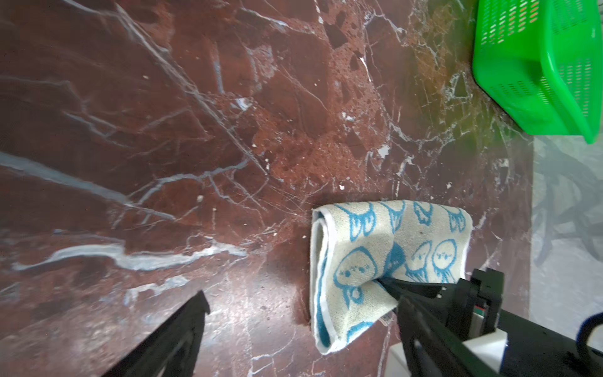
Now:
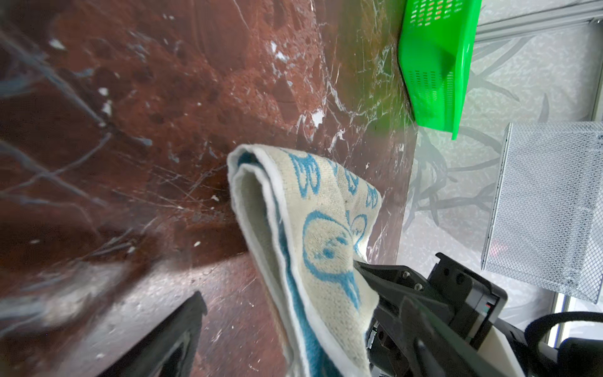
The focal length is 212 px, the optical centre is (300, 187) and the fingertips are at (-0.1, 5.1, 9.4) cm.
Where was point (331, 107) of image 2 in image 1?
[396, 141]
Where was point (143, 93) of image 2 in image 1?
[280, 157]
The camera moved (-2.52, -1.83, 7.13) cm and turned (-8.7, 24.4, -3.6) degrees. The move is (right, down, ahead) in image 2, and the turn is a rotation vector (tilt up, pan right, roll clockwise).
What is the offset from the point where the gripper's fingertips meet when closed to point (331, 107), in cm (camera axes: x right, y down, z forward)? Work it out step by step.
Same point in image 1: (396, 141)
Lens distortion: small
Without the rotation = (396, 141) rotated by (8.7, -24.4, 3.6) degrees = (305, 115)
Shift in x = 305 - 331 = -26 px
Pixels from centre = 305 - 300 = 5 px
Depth = (focal length * move right - pixels from centre * move ahead) / shift = (212 * (-2.52) - 5 * 7.13) / (-26) = (-534.24 - 35.65) / (-26) = -569.89 / (-26) = 21.9 cm
Right of the camera ≈ 3.2 cm
Down from the camera ≈ -7.7 cm
Offset = (right, down, depth) - fingertips = (3.2, -7.7, 21.9) - (-0.1, 5.1, 9.4) = (3.3, -12.8, 12.5) cm
Is that point where the fingertips would close? no
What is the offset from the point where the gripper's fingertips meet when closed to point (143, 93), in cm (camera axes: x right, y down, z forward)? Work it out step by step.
Same point in image 1: (280, 157)
Lens distortion: small
Without the rotation = (280, 157) rotated by (8.7, -24.4, 3.6) degrees = (179, 111)
Shift in x = 179 - 143 = 36 px
Pixels from centre = 179 - 300 = -121 px
Depth = (focal length * move right - pixels from centre * move ahead) / shift = (212 * (-2.52) - (-121) * 7.13) / 36 = (-534.24 - (-862.73)) / 36 = 328.49 / 36 = 9.1 cm
Right of the camera ≈ -6.8 cm
Down from the camera ≈ -3.8 cm
Offset = (right, down, depth) - fingertips = (-6.8, -3.8, 9.1) - (-0.1, 5.1, 9.4) = (-6.7, -8.9, -0.3) cm
Is that point where the fingertips would close? no
